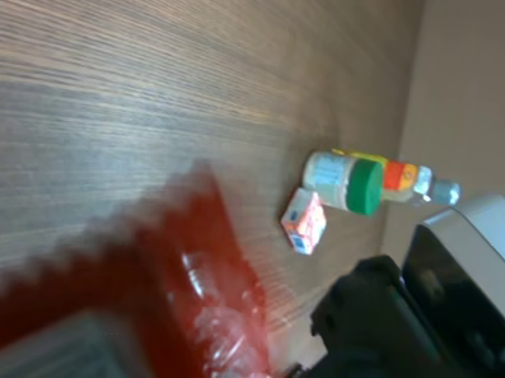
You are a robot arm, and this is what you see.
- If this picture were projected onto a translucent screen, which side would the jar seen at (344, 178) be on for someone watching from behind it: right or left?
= left
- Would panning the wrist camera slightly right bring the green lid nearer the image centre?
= yes
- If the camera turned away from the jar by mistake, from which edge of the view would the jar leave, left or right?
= right
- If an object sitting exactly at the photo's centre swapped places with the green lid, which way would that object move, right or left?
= right
